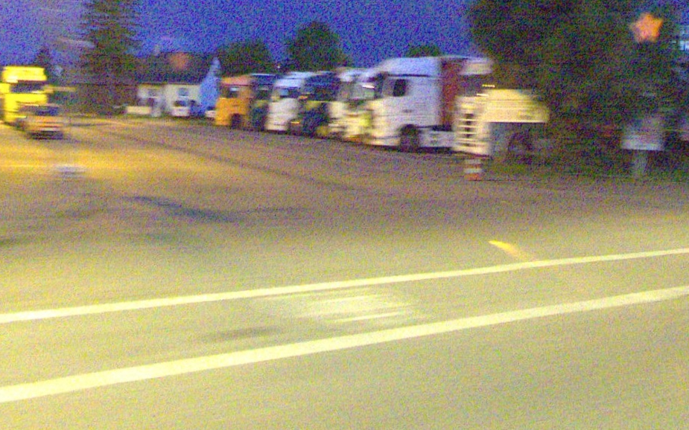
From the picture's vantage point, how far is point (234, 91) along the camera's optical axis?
5263 cm

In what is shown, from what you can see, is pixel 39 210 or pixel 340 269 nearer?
pixel 340 269

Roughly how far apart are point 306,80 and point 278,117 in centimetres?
433

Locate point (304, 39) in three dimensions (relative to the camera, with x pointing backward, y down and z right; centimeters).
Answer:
(-6076, -1419, -338)

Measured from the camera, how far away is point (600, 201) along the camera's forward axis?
52.1 feet

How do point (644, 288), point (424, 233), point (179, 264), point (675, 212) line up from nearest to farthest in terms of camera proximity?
point (644, 288) → point (179, 264) → point (424, 233) → point (675, 212)

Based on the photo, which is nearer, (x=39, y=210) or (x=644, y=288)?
(x=644, y=288)

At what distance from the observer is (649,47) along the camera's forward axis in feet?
67.8

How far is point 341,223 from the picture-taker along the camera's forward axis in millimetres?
11513

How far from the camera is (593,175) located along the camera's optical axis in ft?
70.0

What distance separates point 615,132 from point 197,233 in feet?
61.3

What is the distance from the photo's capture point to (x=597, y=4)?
19.2 meters

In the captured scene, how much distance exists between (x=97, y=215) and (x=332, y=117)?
31.2 meters

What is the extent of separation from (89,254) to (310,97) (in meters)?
33.8

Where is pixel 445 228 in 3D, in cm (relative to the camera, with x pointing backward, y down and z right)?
(-1121, 18, 154)

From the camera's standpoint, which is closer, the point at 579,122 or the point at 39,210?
the point at 39,210

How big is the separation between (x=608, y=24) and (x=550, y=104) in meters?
2.59

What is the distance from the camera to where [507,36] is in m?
21.7

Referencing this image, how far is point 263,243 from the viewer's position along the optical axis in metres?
9.42

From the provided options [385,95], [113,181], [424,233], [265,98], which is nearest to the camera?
[424,233]

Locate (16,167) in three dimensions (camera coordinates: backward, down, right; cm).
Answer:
(-1694, -108, -756)

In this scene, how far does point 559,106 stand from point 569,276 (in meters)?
13.5

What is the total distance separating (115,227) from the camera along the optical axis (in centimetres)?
1031
